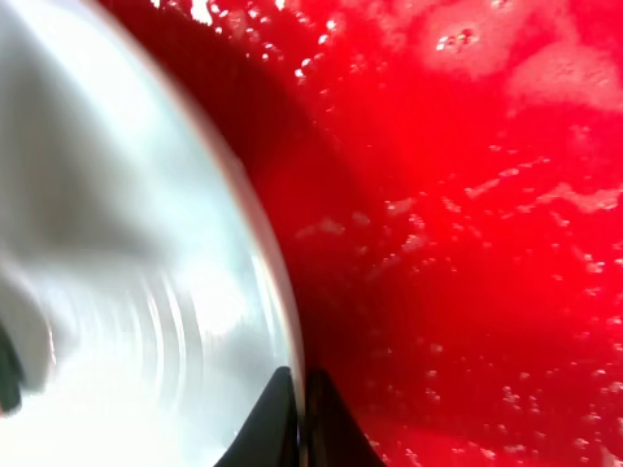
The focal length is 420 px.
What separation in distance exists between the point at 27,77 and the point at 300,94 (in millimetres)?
68

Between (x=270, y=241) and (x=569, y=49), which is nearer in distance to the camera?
(x=569, y=49)

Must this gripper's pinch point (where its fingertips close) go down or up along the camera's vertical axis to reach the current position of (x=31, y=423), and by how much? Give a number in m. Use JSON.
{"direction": "down", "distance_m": 0.026}

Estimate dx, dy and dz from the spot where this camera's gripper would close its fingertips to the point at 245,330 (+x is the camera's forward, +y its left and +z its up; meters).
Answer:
(0.001, 0.012, 0.013)

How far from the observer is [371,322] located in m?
0.088

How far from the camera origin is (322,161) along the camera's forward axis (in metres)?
0.082

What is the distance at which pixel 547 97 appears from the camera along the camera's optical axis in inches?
2.62

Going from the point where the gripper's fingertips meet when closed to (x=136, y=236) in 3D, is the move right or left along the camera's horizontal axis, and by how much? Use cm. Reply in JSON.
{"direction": "left", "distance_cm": 3.9}

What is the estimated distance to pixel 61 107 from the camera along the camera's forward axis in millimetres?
96

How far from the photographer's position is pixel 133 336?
10.7 cm

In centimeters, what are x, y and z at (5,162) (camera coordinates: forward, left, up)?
(10.7, 8.0, 1.8)

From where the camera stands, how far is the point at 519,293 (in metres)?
0.076

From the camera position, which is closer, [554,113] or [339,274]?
[554,113]

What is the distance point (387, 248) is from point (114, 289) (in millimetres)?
69

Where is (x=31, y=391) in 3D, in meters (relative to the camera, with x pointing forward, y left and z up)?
(0.125, 0.085, -0.048)

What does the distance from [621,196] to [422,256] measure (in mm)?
32

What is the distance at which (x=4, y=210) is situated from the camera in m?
0.110

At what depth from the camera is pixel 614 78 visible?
6.3cm

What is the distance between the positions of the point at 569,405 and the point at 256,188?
0.072m

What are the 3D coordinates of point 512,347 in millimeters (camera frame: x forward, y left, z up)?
(79, -37, -21)

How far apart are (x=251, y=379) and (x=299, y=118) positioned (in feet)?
0.197

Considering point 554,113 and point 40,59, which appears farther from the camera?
point 40,59

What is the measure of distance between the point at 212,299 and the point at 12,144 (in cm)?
6.6

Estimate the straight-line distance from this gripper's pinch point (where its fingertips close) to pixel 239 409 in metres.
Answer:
0.018

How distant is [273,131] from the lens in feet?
0.275
